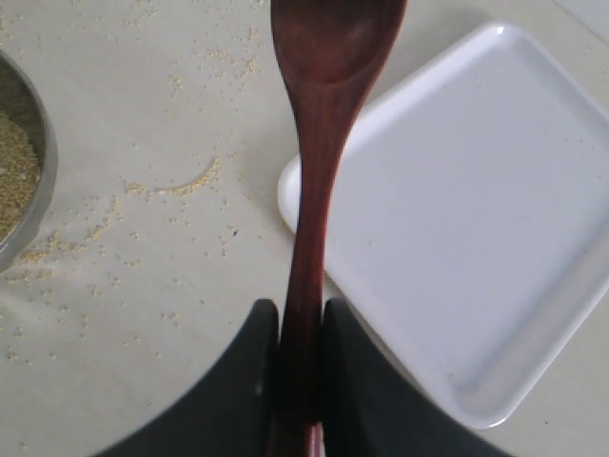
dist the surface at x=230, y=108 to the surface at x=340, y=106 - 213 millimeters
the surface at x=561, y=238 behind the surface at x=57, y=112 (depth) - 52 millimeters
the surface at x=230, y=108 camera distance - 312 millimeters
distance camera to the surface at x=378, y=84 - 345 millimeters
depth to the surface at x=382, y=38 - 116 millimeters
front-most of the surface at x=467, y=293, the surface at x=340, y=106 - the surface at x=340, y=106
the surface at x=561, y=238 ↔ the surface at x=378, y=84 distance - 171 millimeters
